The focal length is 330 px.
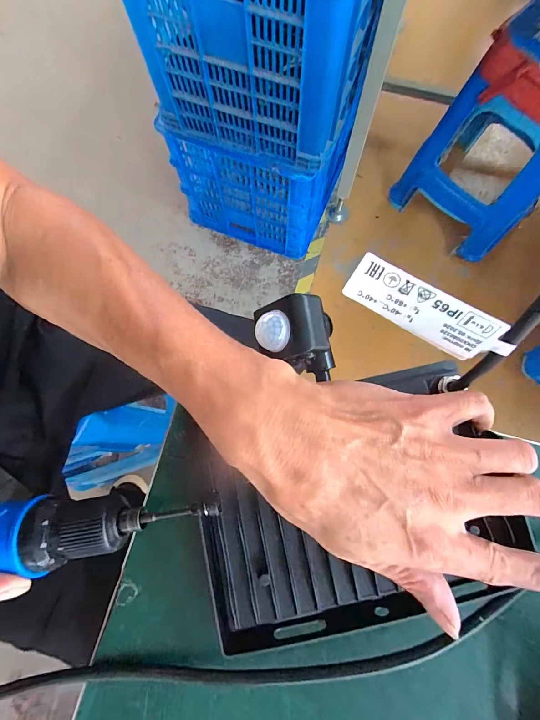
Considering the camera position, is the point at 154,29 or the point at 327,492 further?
the point at 154,29

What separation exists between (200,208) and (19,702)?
1467 millimetres

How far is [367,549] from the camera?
14.5cm

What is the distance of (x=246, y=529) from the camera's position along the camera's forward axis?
0.626ft

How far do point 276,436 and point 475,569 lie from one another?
11.4 cm

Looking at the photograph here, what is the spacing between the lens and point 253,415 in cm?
14.8

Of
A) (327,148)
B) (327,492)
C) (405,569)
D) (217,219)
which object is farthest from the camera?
(217,219)

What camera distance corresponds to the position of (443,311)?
149 millimetres

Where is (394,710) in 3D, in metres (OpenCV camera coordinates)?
(0.071, 0.198, 0.187)

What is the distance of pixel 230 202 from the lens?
965 mm

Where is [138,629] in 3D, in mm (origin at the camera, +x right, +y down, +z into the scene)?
(-78, 161, 197)

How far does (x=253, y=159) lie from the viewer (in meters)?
0.769

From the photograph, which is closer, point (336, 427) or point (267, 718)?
point (336, 427)

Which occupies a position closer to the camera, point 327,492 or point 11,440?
point 327,492

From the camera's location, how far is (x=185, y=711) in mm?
187

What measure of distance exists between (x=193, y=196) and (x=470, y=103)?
2.476ft

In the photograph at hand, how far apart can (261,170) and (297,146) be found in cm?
12.7

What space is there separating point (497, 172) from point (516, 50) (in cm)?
65.3

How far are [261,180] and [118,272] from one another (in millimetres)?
745

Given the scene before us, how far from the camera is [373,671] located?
17.6cm

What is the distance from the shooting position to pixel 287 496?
0.486 feet

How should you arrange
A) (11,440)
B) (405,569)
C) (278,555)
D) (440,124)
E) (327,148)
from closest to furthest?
(405,569) < (278,555) < (11,440) < (327,148) < (440,124)

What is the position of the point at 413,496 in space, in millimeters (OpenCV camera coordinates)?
(64, 61, 148)
